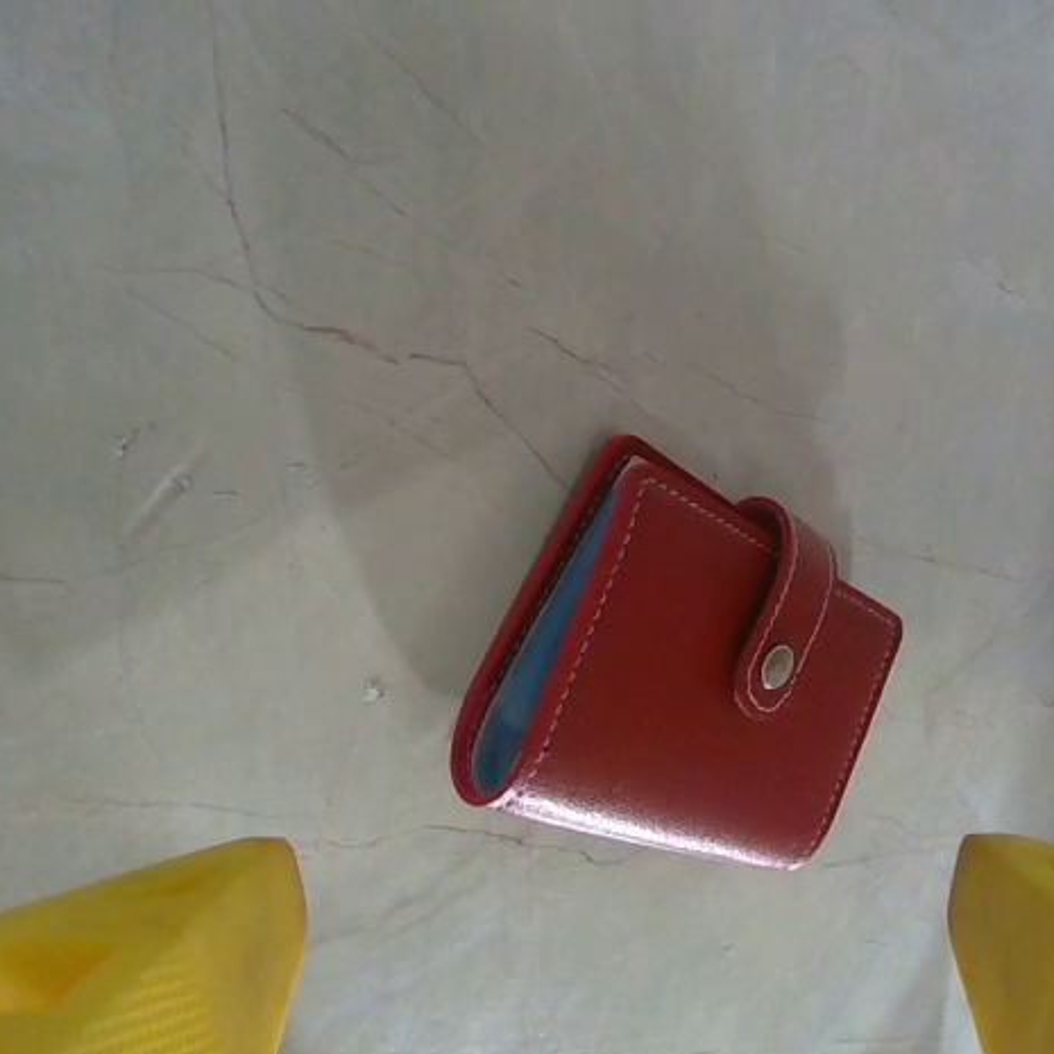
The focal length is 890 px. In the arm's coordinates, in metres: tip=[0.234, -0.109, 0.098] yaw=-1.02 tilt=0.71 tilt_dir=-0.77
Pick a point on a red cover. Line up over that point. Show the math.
Red cover: at (703, 712)
Spot straight below the gripper: (319, 649)
Gap right in the picture ≈ 0.069 m
Gap up in the picture ≈ -0.025 m
Picture right, in the arm's axes = (cos(yaw), sin(yaw)) = (cos(-1.02), sin(-1.02)) = (0.523, -0.852)
Picture up, in the arm's axes = (-sin(yaw), cos(yaw)) = (0.852, 0.523)
Move = gap right × picture right + gap up × picture up = 0.069 × (0.523, -0.852) + (-0.025) × (0.852, 0.523) = (0.015, -0.072) m
New position = tip + move = (0.234, -0.109) + (0.015, -0.072) = (0.249, -0.181) m
Length of the move = √(0.015² + (-0.072)²) = 0.074 m
Lined up before the move (within 0.02 m)? 0.074 ≥ 0.02, so no
